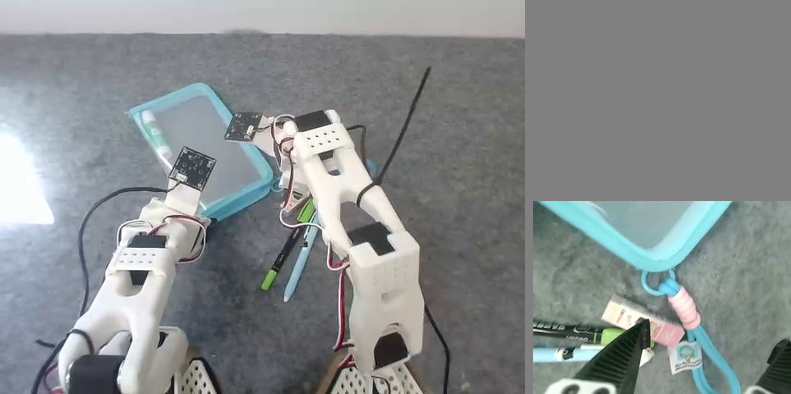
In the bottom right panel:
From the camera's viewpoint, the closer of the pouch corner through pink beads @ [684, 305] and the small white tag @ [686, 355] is the pouch corner through pink beads.
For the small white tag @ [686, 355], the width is 30 mm.
